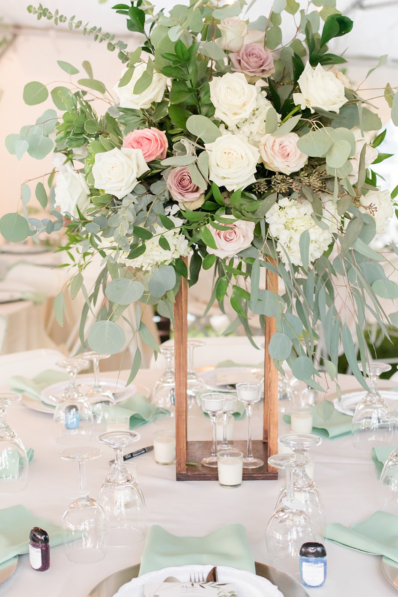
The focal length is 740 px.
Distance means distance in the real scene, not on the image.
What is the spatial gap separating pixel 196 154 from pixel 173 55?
0.20 meters

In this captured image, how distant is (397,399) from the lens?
2.14 m

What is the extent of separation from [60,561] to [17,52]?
25.5ft

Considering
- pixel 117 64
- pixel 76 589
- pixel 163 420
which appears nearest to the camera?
pixel 76 589

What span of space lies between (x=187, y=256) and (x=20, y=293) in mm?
2826

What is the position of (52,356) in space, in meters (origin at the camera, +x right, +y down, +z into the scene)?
(-0.53, 0.21, 2.71)

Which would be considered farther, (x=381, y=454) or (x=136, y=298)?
(x=381, y=454)

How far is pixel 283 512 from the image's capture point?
1.26 meters

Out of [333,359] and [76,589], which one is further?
[333,359]

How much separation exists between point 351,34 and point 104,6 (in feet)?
10.6

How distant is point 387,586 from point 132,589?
407mm

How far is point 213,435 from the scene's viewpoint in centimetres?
179

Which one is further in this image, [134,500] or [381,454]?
[381,454]

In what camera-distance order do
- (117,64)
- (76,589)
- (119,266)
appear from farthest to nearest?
(117,64), (119,266), (76,589)

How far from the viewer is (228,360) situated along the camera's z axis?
266cm

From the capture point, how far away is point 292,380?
2.15 meters

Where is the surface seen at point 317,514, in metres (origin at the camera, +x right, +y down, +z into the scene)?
(0.20, 0.37, 1.29)

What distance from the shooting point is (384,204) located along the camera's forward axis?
1.42 metres

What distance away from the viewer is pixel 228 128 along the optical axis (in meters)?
1.39

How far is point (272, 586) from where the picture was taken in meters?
1.13

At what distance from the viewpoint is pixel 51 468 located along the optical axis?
1716 millimetres

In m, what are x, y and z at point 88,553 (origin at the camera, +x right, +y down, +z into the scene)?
(-0.19, 0.44, 1.30)

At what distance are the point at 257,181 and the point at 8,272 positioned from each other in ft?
13.9
